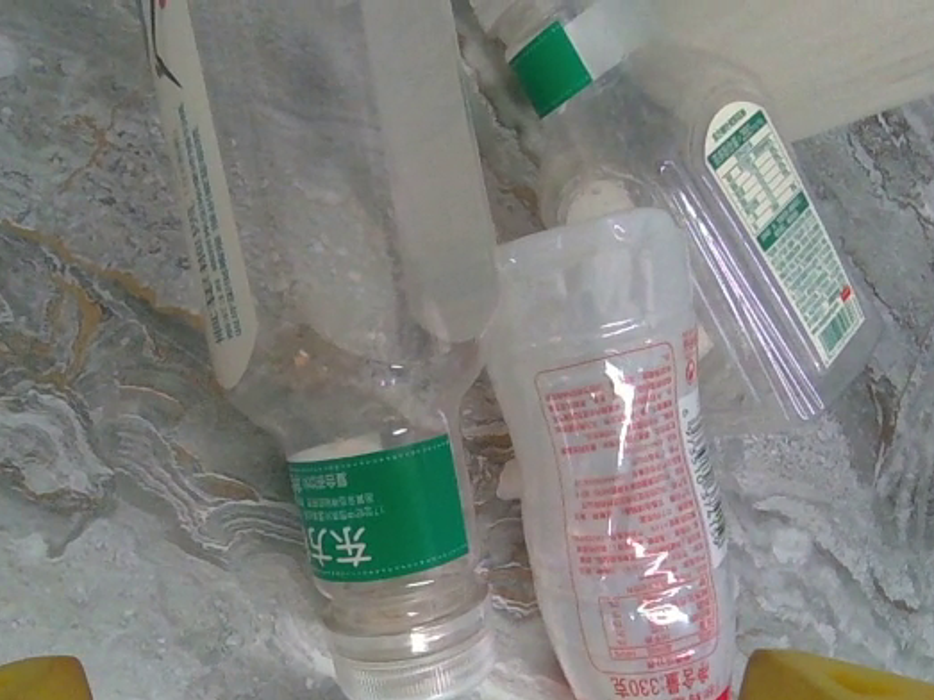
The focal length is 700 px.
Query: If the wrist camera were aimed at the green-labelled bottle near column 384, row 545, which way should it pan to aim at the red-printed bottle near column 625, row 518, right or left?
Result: right
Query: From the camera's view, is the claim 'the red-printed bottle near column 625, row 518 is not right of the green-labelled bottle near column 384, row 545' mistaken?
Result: yes
